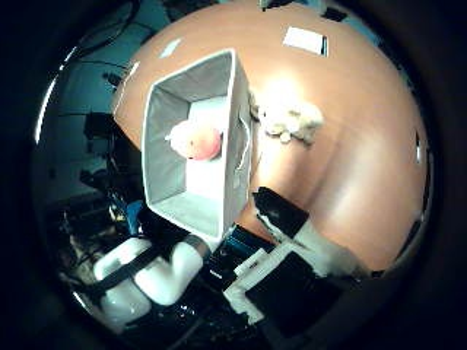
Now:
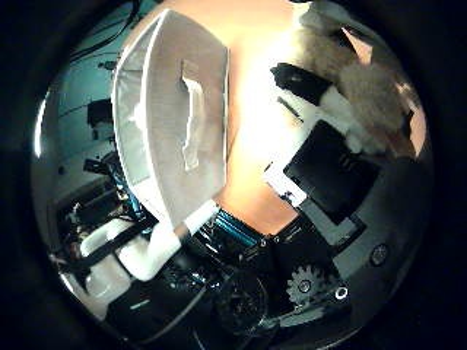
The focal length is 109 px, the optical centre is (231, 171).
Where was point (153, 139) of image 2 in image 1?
[227, 159]
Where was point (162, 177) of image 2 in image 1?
[225, 190]
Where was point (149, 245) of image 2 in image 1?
[172, 267]
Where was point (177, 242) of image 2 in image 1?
[201, 263]
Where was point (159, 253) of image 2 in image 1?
[182, 275]
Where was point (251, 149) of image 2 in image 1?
[271, 173]
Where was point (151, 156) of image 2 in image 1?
[224, 172]
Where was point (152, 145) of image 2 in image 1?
[226, 164]
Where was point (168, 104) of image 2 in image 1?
[233, 135]
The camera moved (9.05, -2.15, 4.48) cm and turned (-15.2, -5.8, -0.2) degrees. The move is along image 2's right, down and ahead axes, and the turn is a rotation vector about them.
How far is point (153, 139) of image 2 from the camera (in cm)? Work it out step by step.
In image 1: (227, 159)
Lens distortion: too large to triangulate
Depth: about 9.8 cm
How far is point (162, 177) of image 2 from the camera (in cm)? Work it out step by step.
In image 1: (225, 190)
Lens distortion: too large to triangulate
Depth: about 11.8 cm
